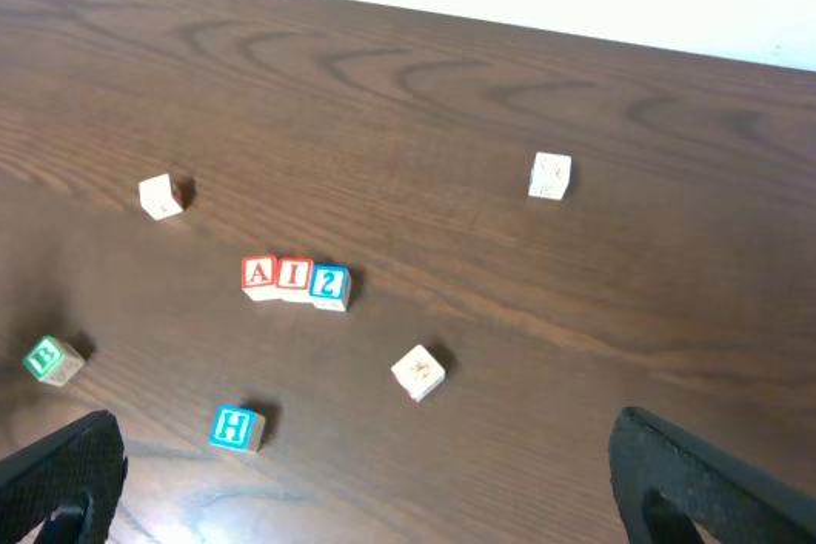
I want a half-size crop that includes the plain pale cube at x=159, y=191. Which half do I discard, right or left? -> right
Pushed sideways the short way to the frame's border, which border does the block at x=53, y=361 hit, left or right? -> left
